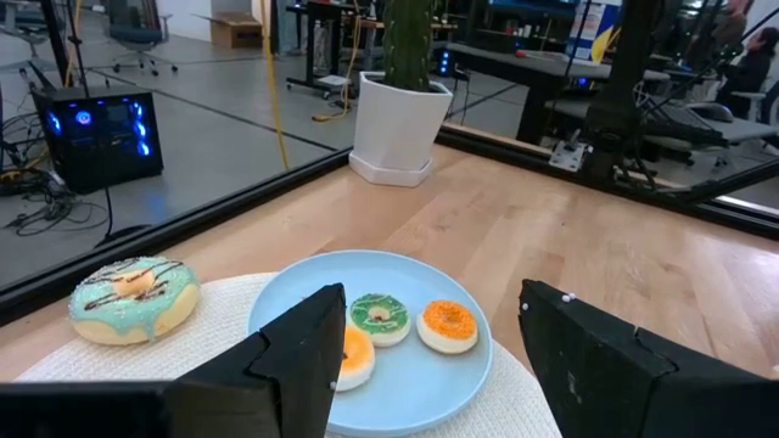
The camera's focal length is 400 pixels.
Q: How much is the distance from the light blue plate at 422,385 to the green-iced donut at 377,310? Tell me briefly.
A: About 0.068 metres.
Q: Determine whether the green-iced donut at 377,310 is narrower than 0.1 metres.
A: Yes.
